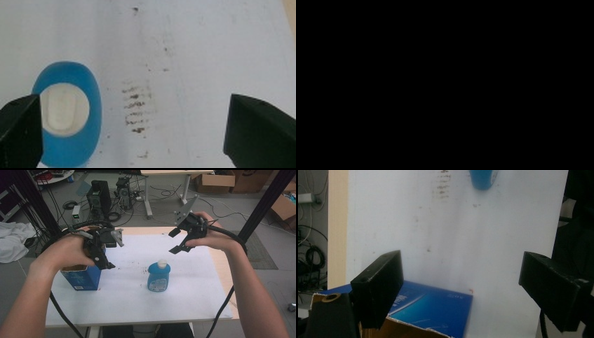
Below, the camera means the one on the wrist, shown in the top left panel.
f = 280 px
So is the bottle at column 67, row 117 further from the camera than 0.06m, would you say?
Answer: yes
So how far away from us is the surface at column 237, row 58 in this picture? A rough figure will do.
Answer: 44cm
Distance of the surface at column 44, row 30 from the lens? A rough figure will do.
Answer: 38cm
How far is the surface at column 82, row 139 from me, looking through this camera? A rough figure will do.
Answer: 18cm
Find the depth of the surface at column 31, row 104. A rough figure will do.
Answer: 9cm
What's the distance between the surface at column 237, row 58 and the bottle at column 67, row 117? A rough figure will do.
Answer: 33cm
